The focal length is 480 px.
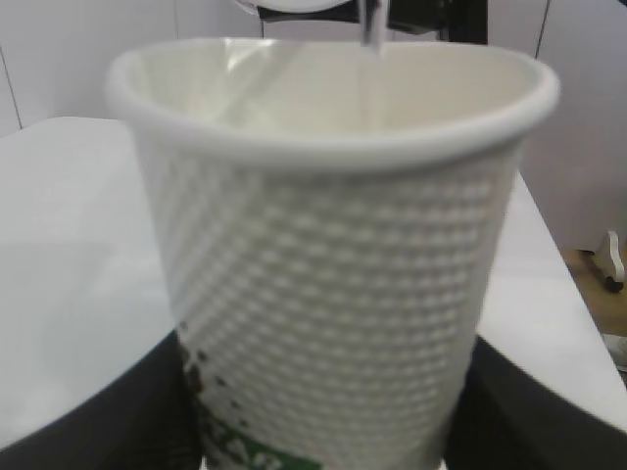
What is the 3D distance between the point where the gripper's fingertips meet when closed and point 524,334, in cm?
21.7

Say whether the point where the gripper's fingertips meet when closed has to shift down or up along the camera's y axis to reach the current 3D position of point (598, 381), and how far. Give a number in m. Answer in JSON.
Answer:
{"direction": "down", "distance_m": 0.056}

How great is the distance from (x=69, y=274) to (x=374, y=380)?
31.9 cm

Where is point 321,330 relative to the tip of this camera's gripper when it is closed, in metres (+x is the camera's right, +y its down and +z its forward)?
(-0.001, -0.017, -0.056)

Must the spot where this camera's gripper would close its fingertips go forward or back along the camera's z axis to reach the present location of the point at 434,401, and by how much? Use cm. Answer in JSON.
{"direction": "back", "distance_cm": 4.0}

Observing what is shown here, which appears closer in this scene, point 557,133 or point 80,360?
point 80,360

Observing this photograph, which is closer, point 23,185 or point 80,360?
point 80,360

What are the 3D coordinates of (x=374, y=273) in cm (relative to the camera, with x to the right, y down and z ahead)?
(0.8, 0.7, 6.1)

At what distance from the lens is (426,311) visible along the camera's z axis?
67 millimetres

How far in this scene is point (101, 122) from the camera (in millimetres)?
638

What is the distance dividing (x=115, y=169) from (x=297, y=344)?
486 mm

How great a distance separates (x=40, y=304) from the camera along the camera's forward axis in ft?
1.002

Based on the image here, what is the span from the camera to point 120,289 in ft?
1.054

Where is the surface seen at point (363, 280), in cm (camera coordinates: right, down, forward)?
(0.6, 0.8, 6.1)

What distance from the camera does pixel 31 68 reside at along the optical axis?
0.601 meters

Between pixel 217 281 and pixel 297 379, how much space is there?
0.061 ft

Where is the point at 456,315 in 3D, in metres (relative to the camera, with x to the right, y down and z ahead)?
(0.021, 0.014, 0.072)

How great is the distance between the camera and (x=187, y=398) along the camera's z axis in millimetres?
94

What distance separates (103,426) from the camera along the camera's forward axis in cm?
7.2

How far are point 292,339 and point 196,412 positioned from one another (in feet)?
0.130

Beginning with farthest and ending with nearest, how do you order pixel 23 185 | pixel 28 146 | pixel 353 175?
pixel 28 146 → pixel 23 185 → pixel 353 175

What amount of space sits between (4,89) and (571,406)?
66.2 cm

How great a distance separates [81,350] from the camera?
0.889 ft

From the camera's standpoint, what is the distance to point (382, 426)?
0.077m

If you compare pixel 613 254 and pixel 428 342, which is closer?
pixel 428 342

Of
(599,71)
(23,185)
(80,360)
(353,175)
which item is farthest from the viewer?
(599,71)

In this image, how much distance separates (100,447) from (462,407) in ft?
0.208
